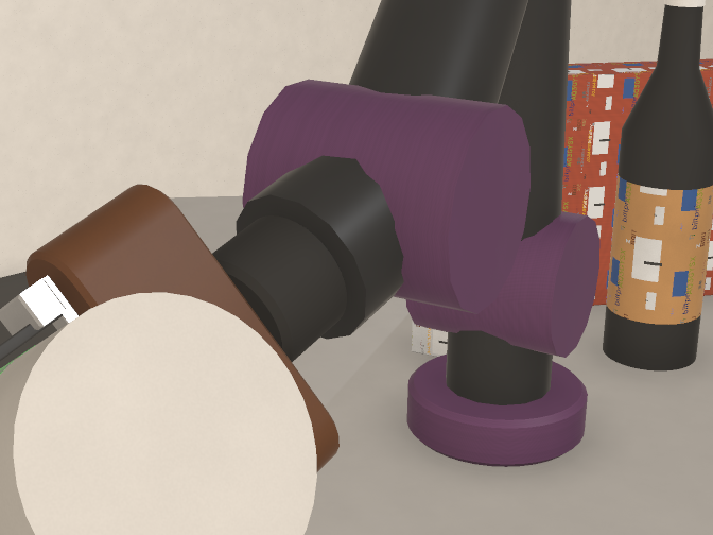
What's the depth to point (477, 338)? Round it. 0.87 meters
Which sits further from the lens, point (531, 300) or the bottle located at (664, 206)? the bottle located at (664, 206)
Which sits further from the lens, point (293, 207) or point (424, 345)? point (424, 345)
Now determine: point (268, 341) or point (710, 297), which is farther from the camera? point (710, 297)
